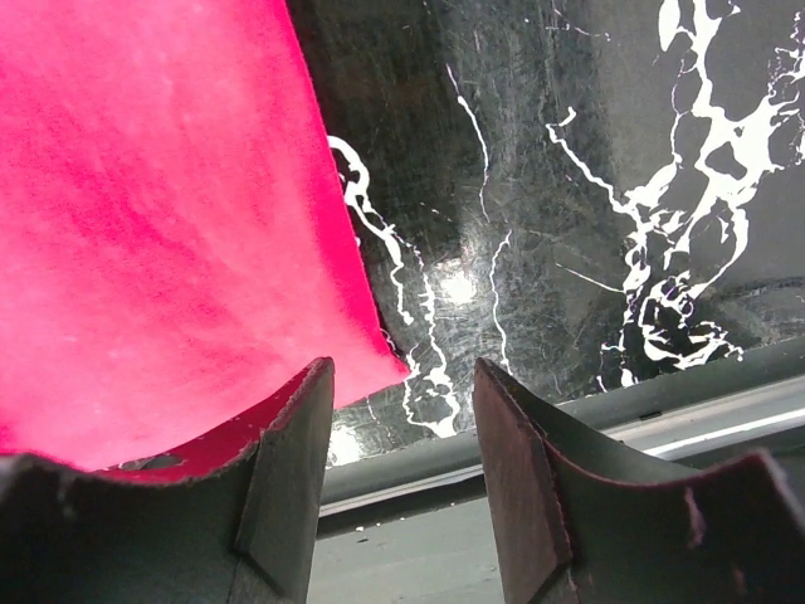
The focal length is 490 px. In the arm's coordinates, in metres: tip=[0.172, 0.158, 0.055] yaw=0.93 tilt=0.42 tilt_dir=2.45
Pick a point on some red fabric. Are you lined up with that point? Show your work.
Red fabric: at (180, 261)
Going straight down, the gripper lands at: (400, 301)
Error right in the image: about -0.074 m
Error up in the image: about 0.024 m
Image right, in the arm's axes = (cos(yaw), sin(yaw)) = (cos(0.93), sin(0.93)) = (0.598, 0.802)
Image up, in the arm's axes = (-sin(yaw), cos(yaw)) = (-0.802, 0.598)
Move = error right * image right + error up * image up = -0.074 * (0.598, 0.802) + 0.024 * (-0.802, 0.598) = (-0.064, -0.045) m
Target = tip + move = (0.172, 0.158) + (-0.064, -0.045) = (0.108, 0.113) m
Distance to move = sqrt((-0.064)^2 + (-0.045)^2) = 0.078 m
Lined up (within 0.02 m)? 0.078 >= 0.02, so no
